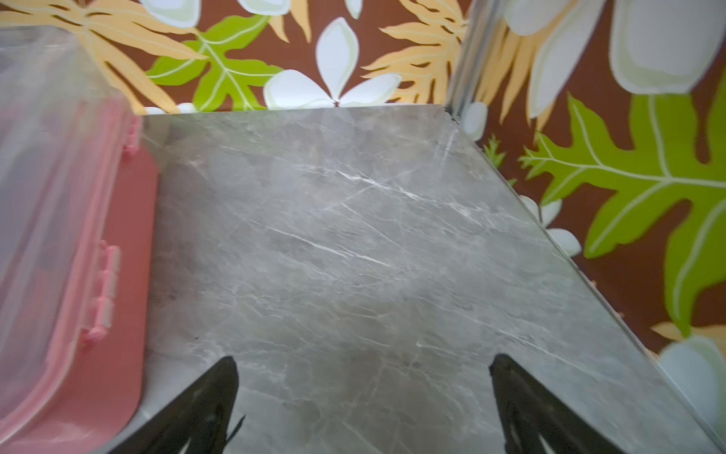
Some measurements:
Question: What's the left-right separation from the fingertips to the case at (71, 255)? No need to be exact. Don't use digits.
Answer: fifteen centimetres to the left

Question: How far off is the case at (71, 255) from whoever took this picture? No need to be exact. Don't use digits.
Answer: thirteen centimetres

